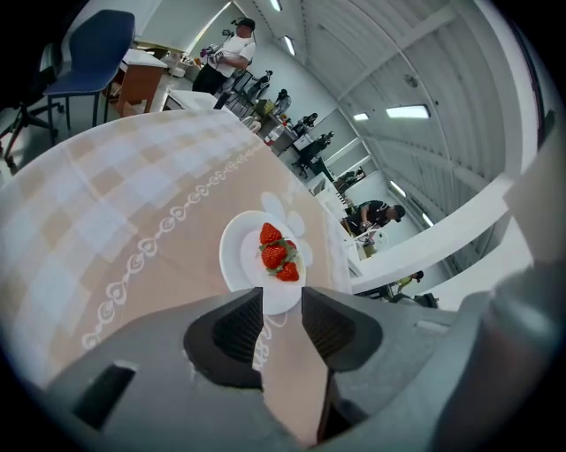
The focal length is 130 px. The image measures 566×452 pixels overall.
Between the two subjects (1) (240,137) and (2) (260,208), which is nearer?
(2) (260,208)

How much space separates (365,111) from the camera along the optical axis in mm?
3007

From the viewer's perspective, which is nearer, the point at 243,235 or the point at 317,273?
the point at 243,235

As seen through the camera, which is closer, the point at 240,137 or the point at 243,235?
the point at 243,235

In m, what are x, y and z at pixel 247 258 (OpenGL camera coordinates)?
(-0.048, -0.047, -0.172)

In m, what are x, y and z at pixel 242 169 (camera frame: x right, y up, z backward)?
(-0.083, 0.112, -0.256)

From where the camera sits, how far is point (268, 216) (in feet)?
0.787

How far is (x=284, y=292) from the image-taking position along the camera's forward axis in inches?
7.33

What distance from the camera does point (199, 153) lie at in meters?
0.189

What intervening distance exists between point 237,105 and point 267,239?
4.682m

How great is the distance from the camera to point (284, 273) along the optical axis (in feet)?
0.566

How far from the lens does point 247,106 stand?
3.124 metres

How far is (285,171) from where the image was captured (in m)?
0.404

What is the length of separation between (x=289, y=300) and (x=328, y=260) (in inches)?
7.29

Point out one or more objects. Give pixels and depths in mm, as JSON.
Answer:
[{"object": "plate", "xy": [248, 265], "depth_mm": 168}]

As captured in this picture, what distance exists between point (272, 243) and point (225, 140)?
0.255 metres

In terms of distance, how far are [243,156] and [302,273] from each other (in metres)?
0.278

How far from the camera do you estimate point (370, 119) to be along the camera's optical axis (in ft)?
10.378
